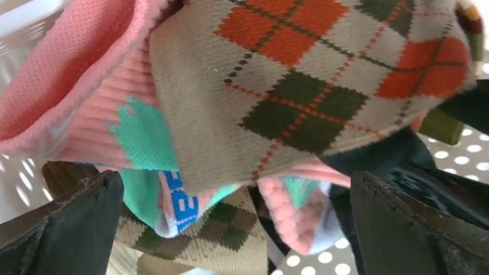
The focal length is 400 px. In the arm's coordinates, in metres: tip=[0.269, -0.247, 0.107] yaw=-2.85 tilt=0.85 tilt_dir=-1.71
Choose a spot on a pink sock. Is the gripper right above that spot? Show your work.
Pink sock: pixel (76, 66)
Where the gripper would land: (234, 181)
Gap right in the image ~ -0.052 m
Gap up in the image ~ 0.043 m
Image right, in the arm's axes = (cos(yaw), sin(yaw)) = (cos(-2.85), sin(-2.85)) = (-0.958, -0.287)
Image up, in the arm's axes = (-sin(yaw), cos(yaw)) = (0.287, -0.958)
Move = gap right * image right + gap up * image up = -0.052 * (-0.958, -0.287) + 0.043 * (0.287, -0.958) = (0.062, -0.026) m
New position = tip + move = (0.269, -0.247) + (0.062, -0.026) = (0.331, -0.273) m
Length of the move = sqrt(0.062**2 + (-0.026)**2) = 0.067 m
Lined up (within 0.02 m)? 0.067 >= 0.02, so no
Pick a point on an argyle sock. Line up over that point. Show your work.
Argyle sock: pixel (299, 66)
Where the gripper would land: (234, 181)
Gap right in the image ~ 0.028 m
Gap up in the image ~ 0.044 m
Image right, in the arm's axes = (cos(yaw), sin(yaw)) = (cos(-2.85), sin(-2.85)) = (-0.958, -0.287)
Image up, in the arm's axes = (-sin(yaw), cos(yaw)) = (0.287, -0.958)
Move = gap right * image right + gap up * image up = 0.028 * (-0.958, -0.287) + 0.044 * (0.287, -0.958) = (-0.014, -0.050) m
New position = tip + move = (0.269, -0.247) + (-0.014, -0.050) = (0.255, -0.297) m
Length of the move = sqrt((-0.014)**2 + (-0.050)**2) = 0.052 m
Lined up already (within 0.02 m)? 0.052 >= 0.02, so no
